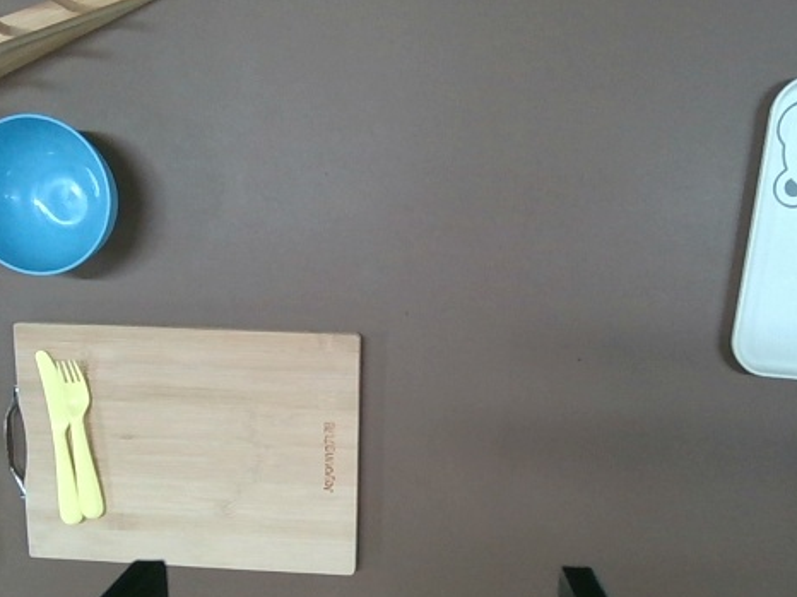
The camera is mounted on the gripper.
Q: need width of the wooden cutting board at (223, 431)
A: 0.324m
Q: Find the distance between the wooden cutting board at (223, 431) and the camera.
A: 0.631m
